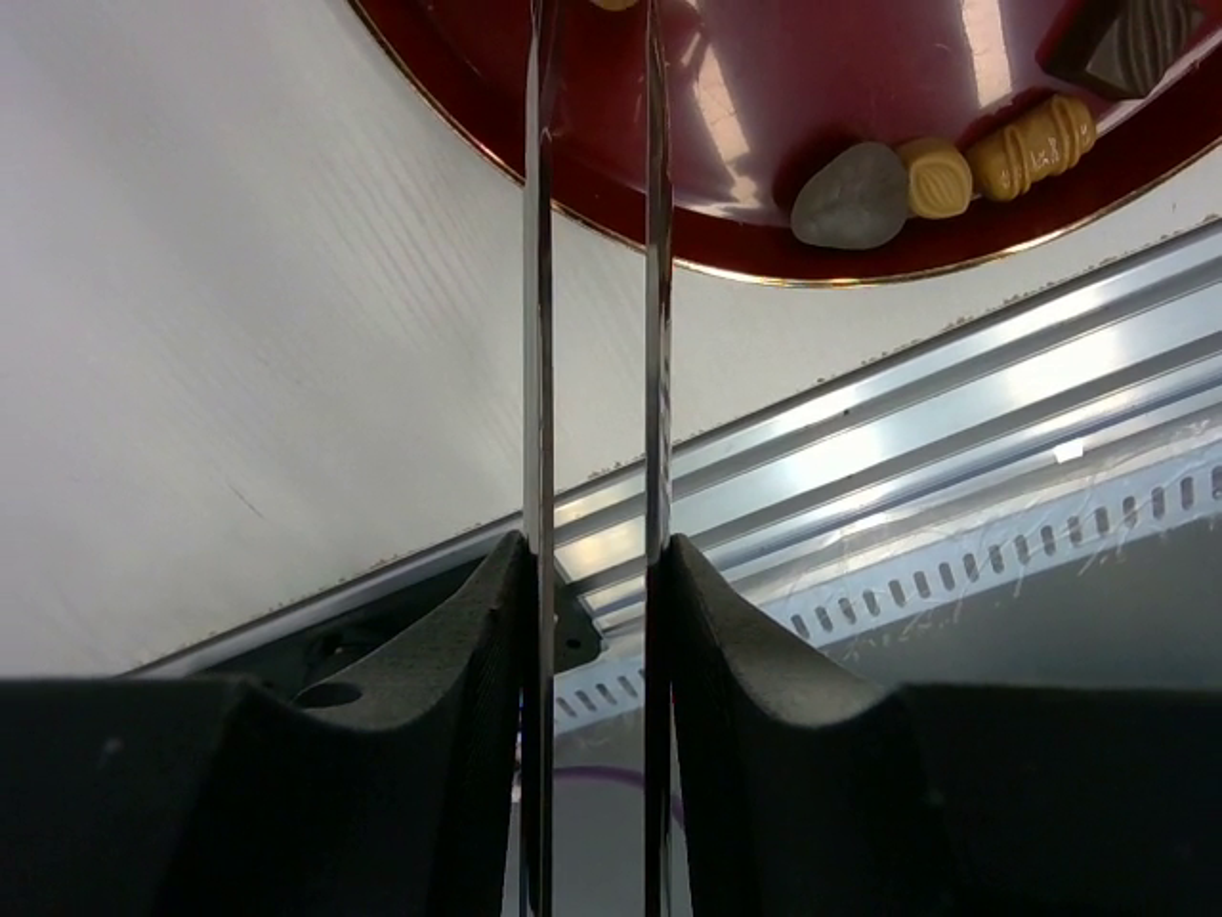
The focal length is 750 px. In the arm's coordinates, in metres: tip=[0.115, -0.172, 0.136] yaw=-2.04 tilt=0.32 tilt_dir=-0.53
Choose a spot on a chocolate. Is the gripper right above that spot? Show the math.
Chocolate: at (1117, 48)
Where the gripper would land: (591, 317)
Gap right in the image ≈ 0.142 m
Gap up in the image ≈ 0.084 m
Image right, in the arm's axes = (cos(yaw), sin(yaw)) = (cos(-2.04), sin(-2.04)) = (-0.452, -0.892)
Image up, in the arm's axes = (-sin(yaw), cos(yaw)) = (0.892, -0.452)
Move = gap right × image right + gap up × image up = 0.142 × (-0.452, -0.892) + 0.084 × (0.892, -0.452) = (0.011, -0.165) m
Goal = tip + move = (0.115, -0.172) + (0.011, -0.165) = (0.126, -0.337) m
Length of the move = √(0.011² + (-0.165)²) = 0.165 m
Lined up (within 0.02 m)? 0.165 ≥ 0.02, so no
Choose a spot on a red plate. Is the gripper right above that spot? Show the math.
Red plate: at (778, 81)
Where the gripper would land: (591, 317)
Gap right in the image ≈ 0.055 m
Gap up in the image ≈ 0.075 m
Image right, in the arm's axes = (cos(yaw), sin(yaw)) = (cos(-2.04), sin(-2.04)) = (-0.452, -0.892)
Image up, in the arm's axes = (-sin(yaw), cos(yaw)) = (0.892, -0.452)
Move = gap right × image right + gap up × image up = 0.055 × (-0.452, -0.892) + 0.075 × (0.892, -0.452) = (0.042, -0.083) m
Goal = tip + move = (0.115, -0.172) + (0.042, -0.083) = (0.157, -0.255) m
Length of the move = √(0.042² + (-0.083)²) = 0.093 m
Lined up (within 0.02 m)? 0.093 ≥ 0.02, so no
